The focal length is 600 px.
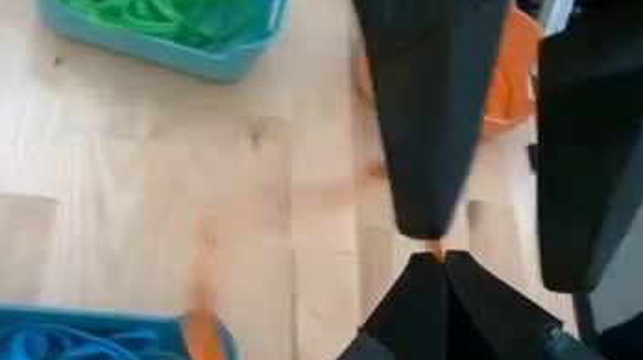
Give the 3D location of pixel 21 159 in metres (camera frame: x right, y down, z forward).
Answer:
(-0.172, -0.012, 0.364)

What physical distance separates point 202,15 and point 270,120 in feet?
0.29

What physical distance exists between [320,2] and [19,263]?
0.29 m

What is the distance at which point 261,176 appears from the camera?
16.21 inches

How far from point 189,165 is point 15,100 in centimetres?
10.6

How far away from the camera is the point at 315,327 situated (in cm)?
38.1

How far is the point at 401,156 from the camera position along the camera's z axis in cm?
10.8

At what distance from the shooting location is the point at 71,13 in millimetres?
371

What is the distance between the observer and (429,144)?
0.332 ft

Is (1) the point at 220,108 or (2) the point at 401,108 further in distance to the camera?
(1) the point at 220,108

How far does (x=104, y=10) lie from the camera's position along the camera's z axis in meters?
0.39

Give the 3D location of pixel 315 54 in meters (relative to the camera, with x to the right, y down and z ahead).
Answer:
(-0.004, -0.098, 0.471)

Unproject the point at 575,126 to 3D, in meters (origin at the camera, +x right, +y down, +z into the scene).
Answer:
(0.059, -0.012, 0.133)

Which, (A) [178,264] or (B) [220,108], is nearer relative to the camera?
(A) [178,264]

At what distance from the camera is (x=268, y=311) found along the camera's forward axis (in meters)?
0.38

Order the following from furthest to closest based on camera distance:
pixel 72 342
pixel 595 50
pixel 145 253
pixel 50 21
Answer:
pixel 50 21, pixel 145 253, pixel 72 342, pixel 595 50

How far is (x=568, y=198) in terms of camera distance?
0.413 ft

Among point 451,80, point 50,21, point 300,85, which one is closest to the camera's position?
point 451,80

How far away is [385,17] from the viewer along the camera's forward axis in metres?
0.12

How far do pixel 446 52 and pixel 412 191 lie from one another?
24 mm

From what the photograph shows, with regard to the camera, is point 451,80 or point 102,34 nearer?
point 451,80

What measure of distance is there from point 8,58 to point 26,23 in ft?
0.10

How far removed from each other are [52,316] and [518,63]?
1.307ft
